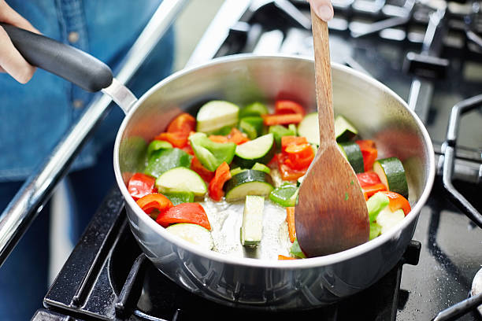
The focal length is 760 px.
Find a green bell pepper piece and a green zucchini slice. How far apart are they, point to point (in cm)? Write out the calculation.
Green bell pepper piece: at (166, 161), depth: about 71.5 cm
Green zucchini slice: at (252, 220), depth: about 65.2 cm
Gap in the image plane: about 9.4 cm
Depth gap = 71.5 - 65.2 = 6.3 cm
Straight-line distance = sqrt(gap in the image plane^2 + depth gap^2) = sqrt(9.4^2 + 6.3^2) = 11.3 cm
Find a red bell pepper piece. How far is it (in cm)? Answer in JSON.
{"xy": [184, 215], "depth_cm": 64.3}
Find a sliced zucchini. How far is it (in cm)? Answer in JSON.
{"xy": [181, 182], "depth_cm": 68.9}
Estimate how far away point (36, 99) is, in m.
0.885
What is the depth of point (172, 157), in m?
0.718
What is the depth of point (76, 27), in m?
0.852
